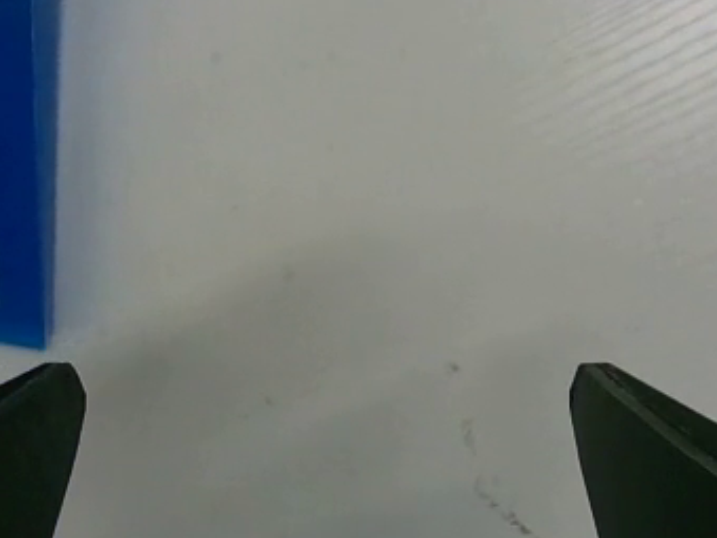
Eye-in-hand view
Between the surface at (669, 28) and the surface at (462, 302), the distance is 3.8 in.
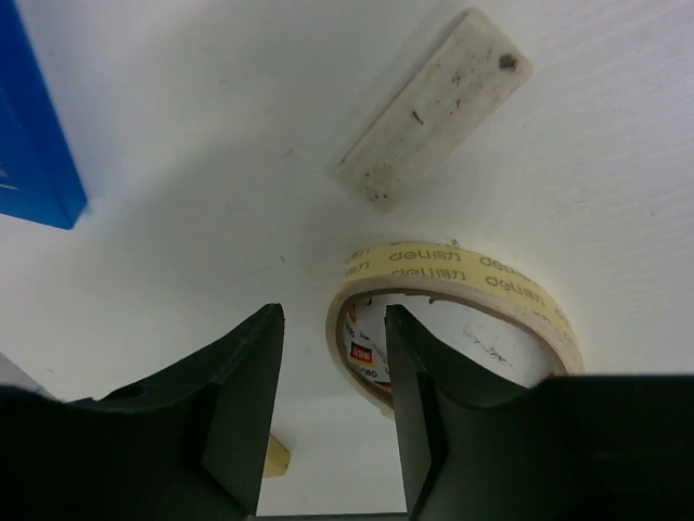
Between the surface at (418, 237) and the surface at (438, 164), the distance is 1.2 in.
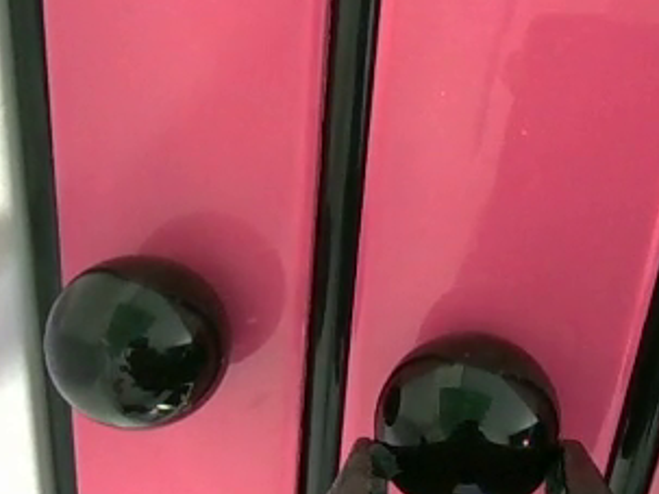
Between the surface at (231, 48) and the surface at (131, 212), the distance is 1.4 in.
